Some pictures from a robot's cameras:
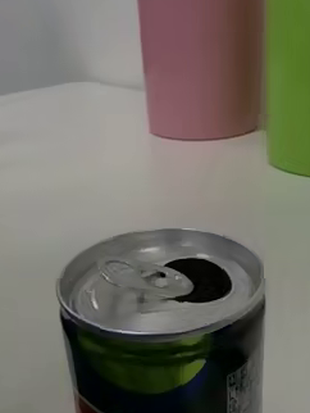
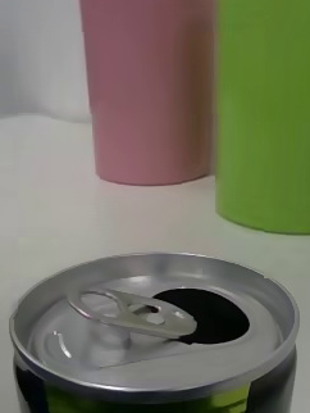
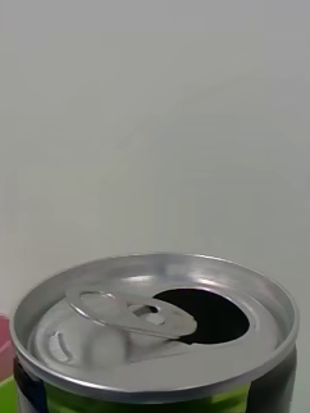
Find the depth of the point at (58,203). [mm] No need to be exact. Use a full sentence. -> From the lens, the point at (58,203) is about 499 mm away.
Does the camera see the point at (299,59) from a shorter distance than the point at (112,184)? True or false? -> True
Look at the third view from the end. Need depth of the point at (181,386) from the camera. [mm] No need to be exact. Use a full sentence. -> By my estimate, the point at (181,386) is 107 mm from the camera.
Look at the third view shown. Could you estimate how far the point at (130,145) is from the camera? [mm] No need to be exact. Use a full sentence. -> Seen from the camera, the point at (130,145) lies at a depth of 425 mm.
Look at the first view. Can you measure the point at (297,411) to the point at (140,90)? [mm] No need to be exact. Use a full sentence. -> The point at (297,411) and the point at (140,90) sit about 868 mm from each other.
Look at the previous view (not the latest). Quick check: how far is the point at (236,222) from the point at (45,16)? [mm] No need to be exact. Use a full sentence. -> The point at (236,222) and the point at (45,16) are 674 mm apart.
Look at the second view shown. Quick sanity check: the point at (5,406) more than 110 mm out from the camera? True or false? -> True
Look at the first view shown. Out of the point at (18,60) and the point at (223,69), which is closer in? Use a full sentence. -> In the comparison between the point at (18,60) and the point at (223,69), the closer to the camera is the point at (223,69).
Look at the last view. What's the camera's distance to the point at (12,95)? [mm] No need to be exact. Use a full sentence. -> The scene depth at the point at (12,95) is 505 mm.
